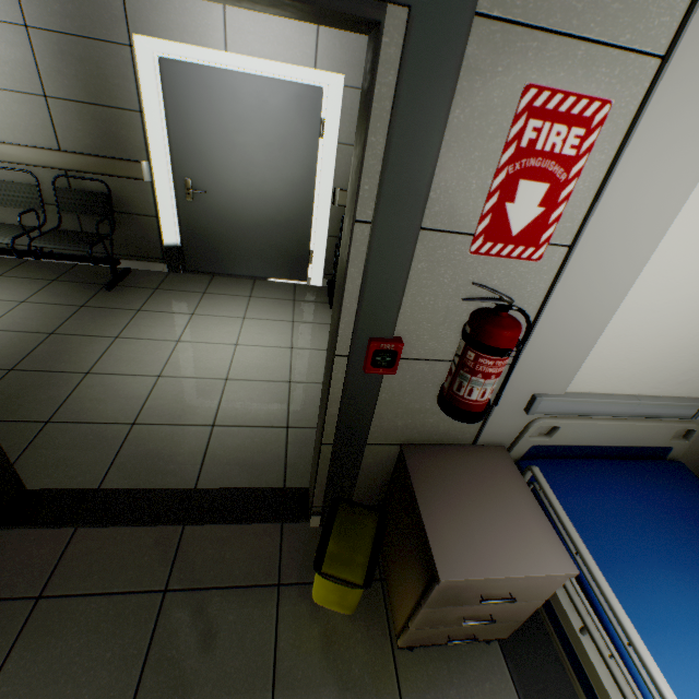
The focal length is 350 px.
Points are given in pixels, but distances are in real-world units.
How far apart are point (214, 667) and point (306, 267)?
379cm

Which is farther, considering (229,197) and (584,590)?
(229,197)

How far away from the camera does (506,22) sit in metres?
0.82

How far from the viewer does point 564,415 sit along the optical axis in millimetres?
1642

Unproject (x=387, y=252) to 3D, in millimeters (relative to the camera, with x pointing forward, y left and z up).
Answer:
(1082, -117, 299)

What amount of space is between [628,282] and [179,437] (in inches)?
97.2

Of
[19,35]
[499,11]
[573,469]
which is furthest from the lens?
[19,35]

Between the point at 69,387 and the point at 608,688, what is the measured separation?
3.23m

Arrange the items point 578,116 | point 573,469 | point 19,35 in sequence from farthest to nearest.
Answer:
point 19,35 > point 573,469 > point 578,116

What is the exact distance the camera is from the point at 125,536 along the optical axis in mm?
1731

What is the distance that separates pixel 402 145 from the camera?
3.02 feet

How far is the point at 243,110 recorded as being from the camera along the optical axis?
344cm

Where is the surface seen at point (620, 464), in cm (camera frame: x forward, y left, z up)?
(174, -135, -57)

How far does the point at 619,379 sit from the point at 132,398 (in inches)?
114

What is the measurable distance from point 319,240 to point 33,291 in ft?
9.72

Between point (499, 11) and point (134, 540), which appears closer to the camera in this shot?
point (499, 11)

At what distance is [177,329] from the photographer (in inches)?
129

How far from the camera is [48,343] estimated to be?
2844 millimetres

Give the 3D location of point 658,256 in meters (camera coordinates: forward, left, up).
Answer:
(1.21, -1.07, 0.32)

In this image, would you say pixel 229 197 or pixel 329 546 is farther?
pixel 229 197

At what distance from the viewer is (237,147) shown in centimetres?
361

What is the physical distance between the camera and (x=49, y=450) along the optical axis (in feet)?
6.75

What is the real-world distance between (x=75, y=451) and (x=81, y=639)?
1.04 meters
